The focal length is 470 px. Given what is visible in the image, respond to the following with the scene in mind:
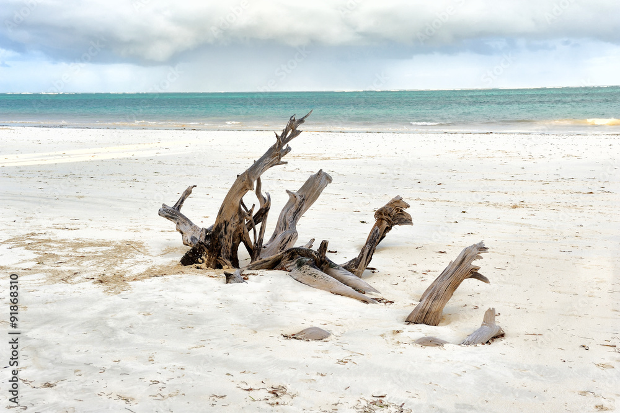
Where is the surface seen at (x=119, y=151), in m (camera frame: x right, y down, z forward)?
(-6.00, -1.73, 14.95)

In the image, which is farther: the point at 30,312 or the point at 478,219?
the point at 478,219

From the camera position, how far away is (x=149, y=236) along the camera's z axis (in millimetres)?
5738

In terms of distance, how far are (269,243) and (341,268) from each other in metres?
0.88

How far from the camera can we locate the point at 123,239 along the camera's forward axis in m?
5.54

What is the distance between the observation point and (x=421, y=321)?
3553mm

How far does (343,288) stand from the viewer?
4.11 metres

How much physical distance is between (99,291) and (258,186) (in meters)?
1.72

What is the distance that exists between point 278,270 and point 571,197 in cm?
620

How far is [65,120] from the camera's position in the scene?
1415 inches

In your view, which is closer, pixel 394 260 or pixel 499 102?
pixel 394 260

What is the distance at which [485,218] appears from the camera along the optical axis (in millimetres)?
7008

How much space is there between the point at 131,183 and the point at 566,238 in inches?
303

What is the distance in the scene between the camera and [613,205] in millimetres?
7555

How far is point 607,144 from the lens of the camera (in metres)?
15.1

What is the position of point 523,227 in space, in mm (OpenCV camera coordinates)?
(2916, 284, 6480)

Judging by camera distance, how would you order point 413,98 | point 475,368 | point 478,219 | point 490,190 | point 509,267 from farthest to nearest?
point 413,98 > point 490,190 > point 478,219 > point 509,267 > point 475,368

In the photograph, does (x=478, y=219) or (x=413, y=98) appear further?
(x=413, y=98)

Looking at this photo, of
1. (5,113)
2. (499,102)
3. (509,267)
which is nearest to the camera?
(509,267)

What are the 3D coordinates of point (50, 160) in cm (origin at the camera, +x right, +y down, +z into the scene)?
(-687, -121, 1257)

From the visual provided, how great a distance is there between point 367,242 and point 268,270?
41.0 inches

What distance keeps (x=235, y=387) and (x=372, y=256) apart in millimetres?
2700

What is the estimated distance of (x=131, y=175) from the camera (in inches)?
416
